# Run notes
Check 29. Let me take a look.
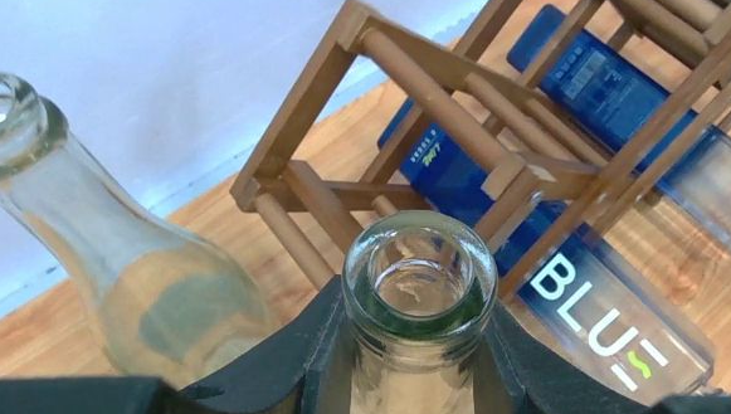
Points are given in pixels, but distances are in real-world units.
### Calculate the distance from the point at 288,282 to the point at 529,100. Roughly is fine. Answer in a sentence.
The distance from the point at 288,282 to the point at 529,100 is 24 centimetres.

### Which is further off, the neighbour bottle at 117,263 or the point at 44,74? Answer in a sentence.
Seen from the camera, of the neighbour bottle at 117,263 and the point at 44,74 the further one is the point at 44,74.

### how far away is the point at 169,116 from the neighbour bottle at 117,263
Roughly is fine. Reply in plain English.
Straight-line distance, the neighbour bottle at 117,263 to the point at 169,116: 27 centimetres.

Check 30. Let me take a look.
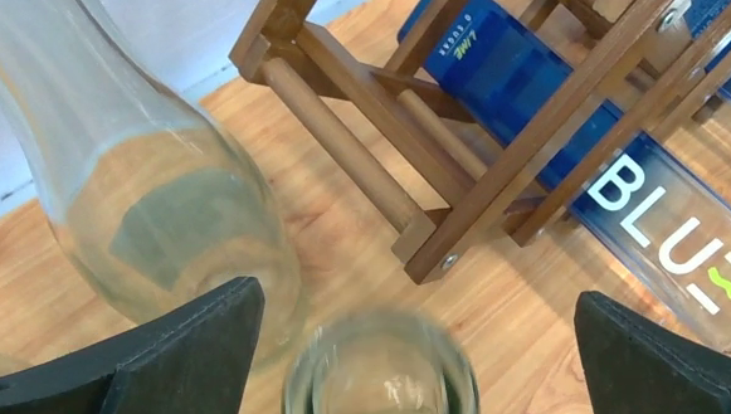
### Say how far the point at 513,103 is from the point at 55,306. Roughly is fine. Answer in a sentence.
distance from the point at 513,103 to the point at 55,306 is roughly 31 centimetres

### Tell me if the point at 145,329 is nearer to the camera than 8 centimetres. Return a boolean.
false

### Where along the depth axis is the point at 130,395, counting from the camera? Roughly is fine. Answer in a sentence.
The distance from the camera to the point at 130,395 is 9 centimetres.

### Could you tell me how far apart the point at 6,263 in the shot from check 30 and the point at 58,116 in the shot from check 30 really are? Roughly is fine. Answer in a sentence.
distance from the point at 6,263 in the shot from check 30 to the point at 58,116 in the shot from check 30 is roughly 28 centimetres

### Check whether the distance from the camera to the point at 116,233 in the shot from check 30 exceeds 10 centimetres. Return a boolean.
true

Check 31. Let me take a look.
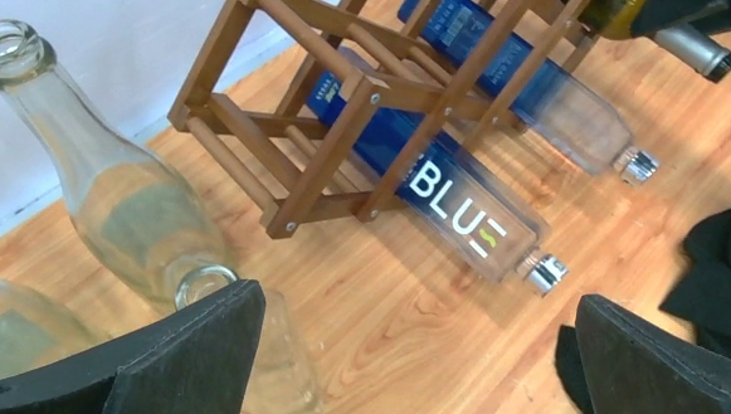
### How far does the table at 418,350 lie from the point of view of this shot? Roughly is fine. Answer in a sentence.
In this image, the depth of the table at 418,350 is roughly 49 centimetres.

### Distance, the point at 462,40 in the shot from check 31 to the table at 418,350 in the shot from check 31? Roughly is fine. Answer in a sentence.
The actual distance between the point at 462,40 in the shot from check 31 and the table at 418,350 in the shot from check 31 is close to 31 centimetres.

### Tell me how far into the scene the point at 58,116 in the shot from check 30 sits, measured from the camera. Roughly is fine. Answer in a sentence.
The camera depth at the point at 58,116 in the shot from check 30 is 15 centimetres.

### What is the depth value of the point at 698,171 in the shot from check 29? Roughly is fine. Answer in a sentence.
From where the picture was taken, the point at 698,171 in the shot from check 29 is about 38 centimetres away.

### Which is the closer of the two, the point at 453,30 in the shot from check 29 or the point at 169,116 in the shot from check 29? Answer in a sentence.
The point at 453,30 in the shot from check 29 and the point at 169,116 in the shot from check 29 differ in depth, and the closer of them is the point at 169,116 in the shot from check 29.

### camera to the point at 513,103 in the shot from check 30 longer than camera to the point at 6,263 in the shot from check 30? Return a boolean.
false

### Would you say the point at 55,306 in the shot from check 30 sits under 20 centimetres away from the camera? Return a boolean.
false

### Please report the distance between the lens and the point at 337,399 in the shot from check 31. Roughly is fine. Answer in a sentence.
Along the camera's viewing axis, the point at 337,399 in the shot from check 31 is 47 centimetres out.

